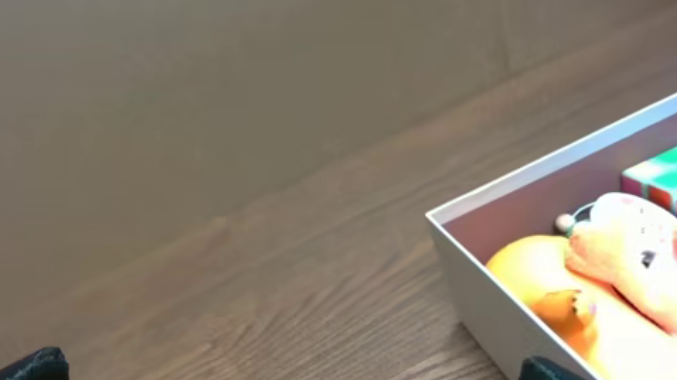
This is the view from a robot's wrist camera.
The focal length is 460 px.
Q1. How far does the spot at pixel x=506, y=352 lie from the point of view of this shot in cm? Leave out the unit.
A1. 24.8

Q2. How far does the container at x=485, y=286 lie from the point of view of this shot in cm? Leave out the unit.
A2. 23.0

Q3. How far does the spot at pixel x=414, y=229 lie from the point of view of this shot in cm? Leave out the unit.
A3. 43.2

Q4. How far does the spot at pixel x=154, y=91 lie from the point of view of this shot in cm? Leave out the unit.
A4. 54.2

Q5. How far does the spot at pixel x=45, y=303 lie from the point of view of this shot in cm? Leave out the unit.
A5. 59.1

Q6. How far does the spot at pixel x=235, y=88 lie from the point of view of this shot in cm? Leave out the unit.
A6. 56.8

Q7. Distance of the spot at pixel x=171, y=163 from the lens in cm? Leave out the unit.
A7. 57.9

